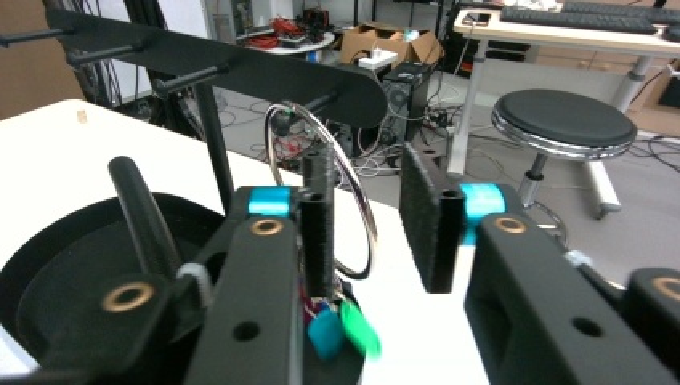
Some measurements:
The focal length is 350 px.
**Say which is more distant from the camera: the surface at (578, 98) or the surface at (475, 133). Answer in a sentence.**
Out of the surface at (578, 98) and the surface at (475, 133), the one further from the camera is the surface at (475, 133).

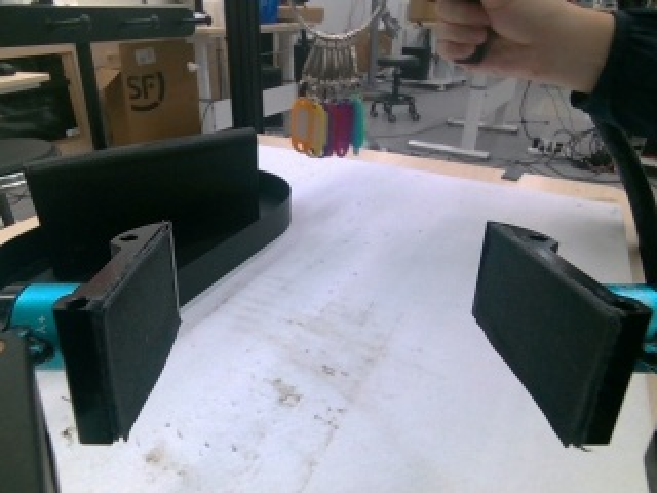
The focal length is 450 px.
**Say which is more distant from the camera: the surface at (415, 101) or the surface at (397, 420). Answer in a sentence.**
Out of the surface at (415, 101) and the surface at (397, 420), the one further from the camera is the surface at (415, 101).

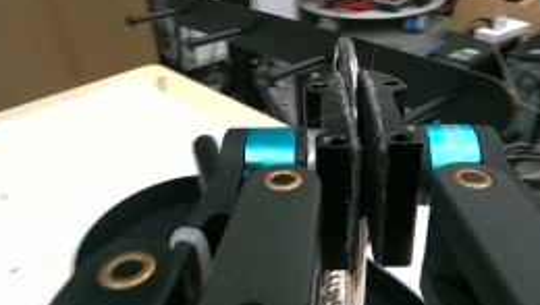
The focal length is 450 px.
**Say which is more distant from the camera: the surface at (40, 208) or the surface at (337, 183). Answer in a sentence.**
Out of the surface at (40, 208) and the surface at (337, 183), the one further from the camera is the surface at (40, 208).

